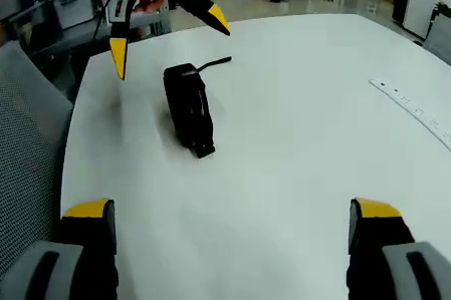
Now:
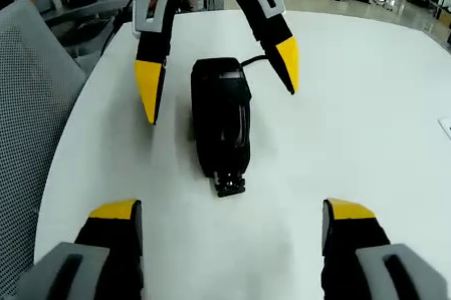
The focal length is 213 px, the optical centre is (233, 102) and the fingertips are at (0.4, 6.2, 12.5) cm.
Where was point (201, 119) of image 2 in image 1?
[174, 103]
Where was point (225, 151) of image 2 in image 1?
[196, 122]
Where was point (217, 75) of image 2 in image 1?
[180, 74]
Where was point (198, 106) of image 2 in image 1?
[171, 95]
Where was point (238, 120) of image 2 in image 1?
[199, 100]
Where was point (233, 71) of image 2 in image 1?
[190, 70]
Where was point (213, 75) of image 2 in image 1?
[181, 73]
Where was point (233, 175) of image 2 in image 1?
[205, 139]
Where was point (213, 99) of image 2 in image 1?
[180, 88]
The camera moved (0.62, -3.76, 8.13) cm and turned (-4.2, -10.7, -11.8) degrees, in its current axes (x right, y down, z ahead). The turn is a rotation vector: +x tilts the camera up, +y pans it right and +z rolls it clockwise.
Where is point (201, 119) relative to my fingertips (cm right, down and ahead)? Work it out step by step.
Same point in image 1: (174, 103)
Lens distortion: small
Corrected for the turn = (174, 103) rotated by (4.2, 10.7, 11.8) degrees = (217, 80)
Parallax in y = 80 − 119 = -39 px
Pixels from centre = 80 − 102 = -22 px
Depth = (focal length × move down − pixels from centre × move ahead) / parallax = (213 × (-3.76) − (-22) × 8.13) / (-39) = (-800.88 − (-178.86)) / (-39) = -622.02 / (-39) = 15.9 cm
Right of the camera = (x − centre x) × depth / focal length = (201 − 233) × 15.9 / 213 = -2.4 cm
Down from the camera = (y − centre y) × depth / focal length = (119 − 102) × 15.9 / 213 = 1.3 cm
Offset = (right, down, depth) − fingertips = (-2.4, 1.3, 15.9) − (0.4, 6.2, 12.5) = (-2.8, -4.9, 3.4) cm
If I closed now, would that point be between the fingertips? no
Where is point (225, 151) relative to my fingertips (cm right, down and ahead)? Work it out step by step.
Same point in image 1: (196, 122)
Lens distortion: small
Corrected for the turn = (196, 122) rotated by (4.2, 10.7, 11.8) degrees = (234, 102)
Parallax in y = 102 − 151 = -49 px
Pixels from centre = 102 − 102 = 0 px
Depth = (focal length × move down − pixels from centre × move ahead) / parallax = (213 × (-3.76) − 0 × 8.13) / (-49) = (-800.88 − 0) / (-49) = -800.88 / (-49) = 16.3 cm
Right of the camera = (x − centre x) × depth / focal length = (225 − 233) × 16.3 / 213 = -0.6 cm
Down from the camera = (y − centre y) × depth / focal length = (151 − 102) × 16.3 / 213 = 3.7 cm
Offset = (right, down, depth) − fingertips = (-0.6, 3.7, 16.3) − (0.4, 6.2, 12.5) = (-1.0, -2.5, 3.8) cm
If I closed now, would that point be between the fingertips? no
